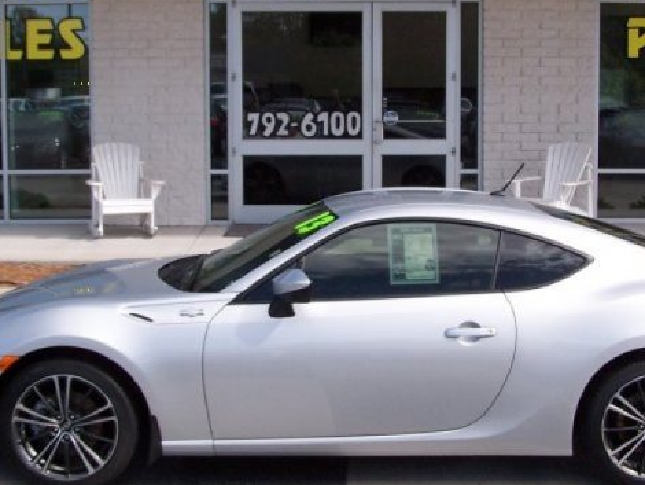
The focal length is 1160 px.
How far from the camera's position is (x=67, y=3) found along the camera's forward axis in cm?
1434

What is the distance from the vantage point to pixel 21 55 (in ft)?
47.5

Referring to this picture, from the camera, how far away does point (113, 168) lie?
1387cm

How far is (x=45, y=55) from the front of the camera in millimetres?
14468

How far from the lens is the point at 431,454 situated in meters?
5.55

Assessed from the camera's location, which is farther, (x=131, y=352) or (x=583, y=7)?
(x=583, y=7)

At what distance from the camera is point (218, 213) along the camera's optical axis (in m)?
14.4

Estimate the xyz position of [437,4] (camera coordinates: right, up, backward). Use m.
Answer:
(1.40, 2.90, -14.09)

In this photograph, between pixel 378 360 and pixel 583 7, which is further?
pixel 583 7

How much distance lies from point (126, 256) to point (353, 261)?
273 inches

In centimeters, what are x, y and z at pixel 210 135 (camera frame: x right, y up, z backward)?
(-138, 132, -1431)

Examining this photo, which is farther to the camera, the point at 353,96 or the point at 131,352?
the point at 353,96

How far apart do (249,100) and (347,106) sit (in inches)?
48.0

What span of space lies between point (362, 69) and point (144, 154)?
2866 mm

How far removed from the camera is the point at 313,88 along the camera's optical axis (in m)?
14.2

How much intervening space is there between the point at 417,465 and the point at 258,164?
862 centimetres

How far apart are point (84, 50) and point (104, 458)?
31.8 feet

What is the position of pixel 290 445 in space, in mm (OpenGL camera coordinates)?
(-152, -959, -5509)

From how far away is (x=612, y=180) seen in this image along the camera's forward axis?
14.5 metres

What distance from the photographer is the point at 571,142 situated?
46.1 ft

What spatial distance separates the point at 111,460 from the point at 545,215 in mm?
2469
